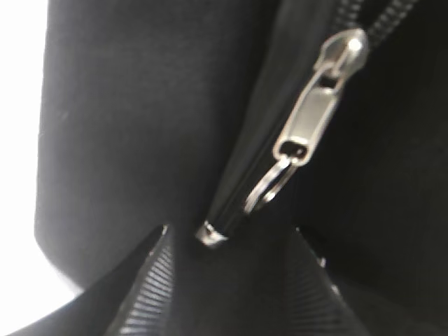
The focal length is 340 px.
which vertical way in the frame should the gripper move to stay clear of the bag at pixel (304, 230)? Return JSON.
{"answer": "down"}
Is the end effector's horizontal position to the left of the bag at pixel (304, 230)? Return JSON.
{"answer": true}
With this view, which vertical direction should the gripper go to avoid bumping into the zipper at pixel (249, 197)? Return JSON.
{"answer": "down"}
